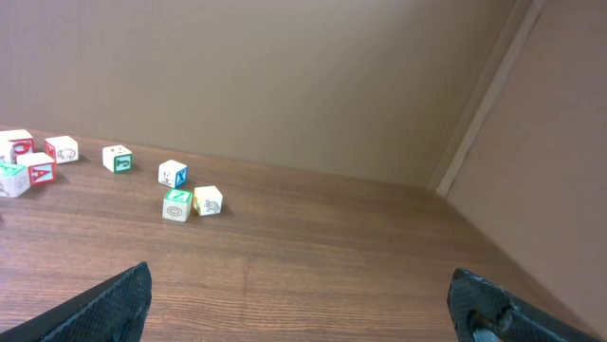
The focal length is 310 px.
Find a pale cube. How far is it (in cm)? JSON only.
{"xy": [207, 195], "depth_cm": 43.3}
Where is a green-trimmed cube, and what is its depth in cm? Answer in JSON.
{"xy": [15, 175], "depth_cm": 36.7}
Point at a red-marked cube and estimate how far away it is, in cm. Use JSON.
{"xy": [39, 162], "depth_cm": 39.9}
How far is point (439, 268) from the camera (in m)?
0.47
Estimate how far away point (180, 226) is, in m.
0.40
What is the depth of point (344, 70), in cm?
59.0
